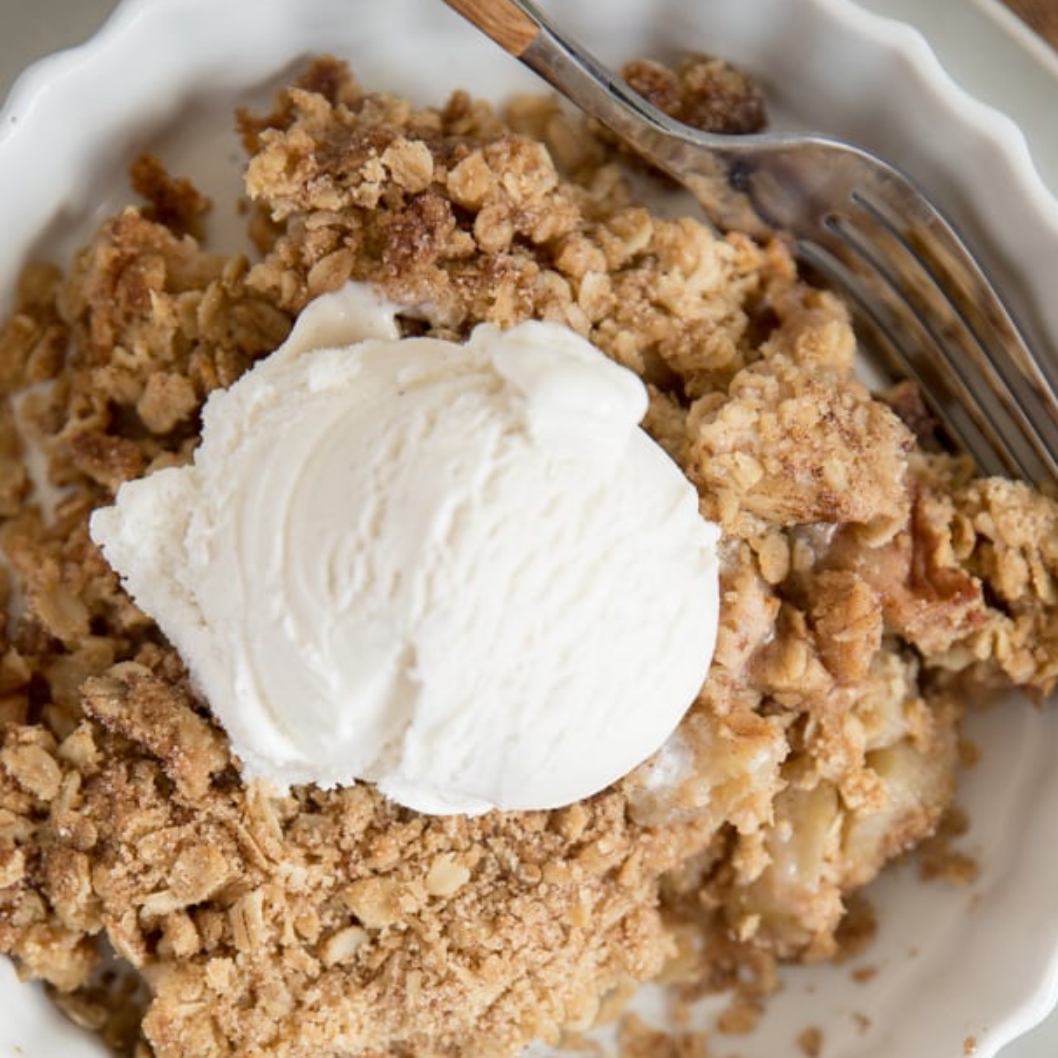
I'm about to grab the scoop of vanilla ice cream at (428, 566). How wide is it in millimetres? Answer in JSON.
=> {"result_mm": 65}
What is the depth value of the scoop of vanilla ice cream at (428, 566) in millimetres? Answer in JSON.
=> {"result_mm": 251}
